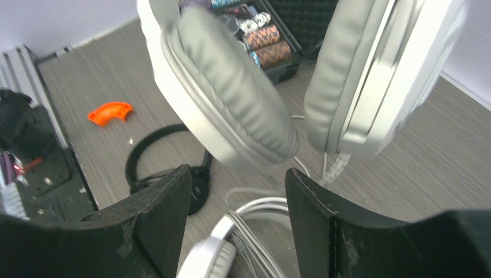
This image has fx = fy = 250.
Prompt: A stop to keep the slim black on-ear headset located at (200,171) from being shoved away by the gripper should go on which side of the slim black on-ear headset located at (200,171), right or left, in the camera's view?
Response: left

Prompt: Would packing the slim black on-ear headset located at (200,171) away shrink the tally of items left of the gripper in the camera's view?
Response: yes

